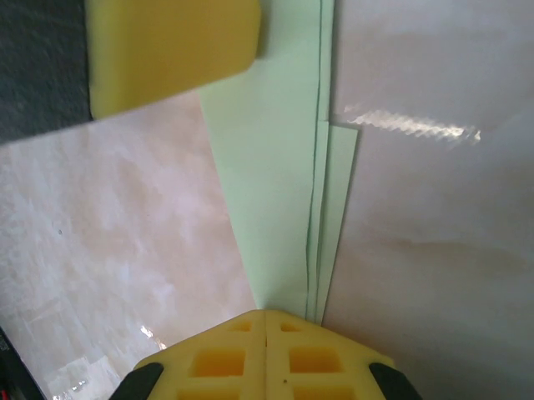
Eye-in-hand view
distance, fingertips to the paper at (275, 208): 4 cm
